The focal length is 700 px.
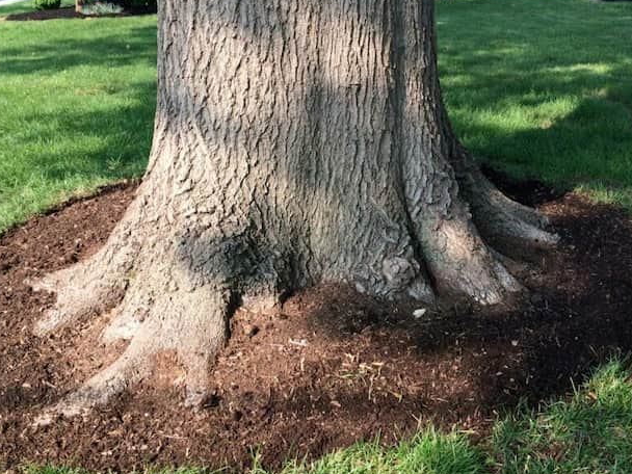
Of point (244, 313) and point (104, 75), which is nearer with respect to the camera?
point (244, 313)

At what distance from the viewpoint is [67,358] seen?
2839mm

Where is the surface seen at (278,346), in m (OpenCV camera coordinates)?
(-0.15, 0.44, 2.75)

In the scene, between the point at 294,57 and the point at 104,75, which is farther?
the point at 104,75

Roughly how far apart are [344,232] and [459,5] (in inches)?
575

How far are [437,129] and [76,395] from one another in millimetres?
1940

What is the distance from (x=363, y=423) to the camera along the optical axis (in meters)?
2.48

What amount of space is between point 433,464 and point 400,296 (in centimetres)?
87

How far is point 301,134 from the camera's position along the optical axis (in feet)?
9.46

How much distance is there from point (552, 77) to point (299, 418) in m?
6.47

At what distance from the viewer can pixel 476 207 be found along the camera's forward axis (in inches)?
146

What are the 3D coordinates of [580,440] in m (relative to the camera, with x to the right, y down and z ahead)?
(0.95, 0.73, 2.48)

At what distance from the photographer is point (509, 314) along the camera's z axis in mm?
3031

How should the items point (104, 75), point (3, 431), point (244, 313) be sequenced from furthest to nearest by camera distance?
1. point (104, 75)
2. point (244, 313)
3. point (3, 431)

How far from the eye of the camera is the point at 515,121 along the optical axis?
20.0 ft

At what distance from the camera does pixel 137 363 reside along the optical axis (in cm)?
270

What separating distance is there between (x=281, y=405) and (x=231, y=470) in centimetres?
32

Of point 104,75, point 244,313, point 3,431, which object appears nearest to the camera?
point 3,431

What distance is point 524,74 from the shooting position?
8.13 meters

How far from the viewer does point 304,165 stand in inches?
116

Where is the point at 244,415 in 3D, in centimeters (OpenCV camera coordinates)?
(-26, 64, 249)

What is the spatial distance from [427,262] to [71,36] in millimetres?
10044

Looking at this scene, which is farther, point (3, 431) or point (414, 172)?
point (414, 172)
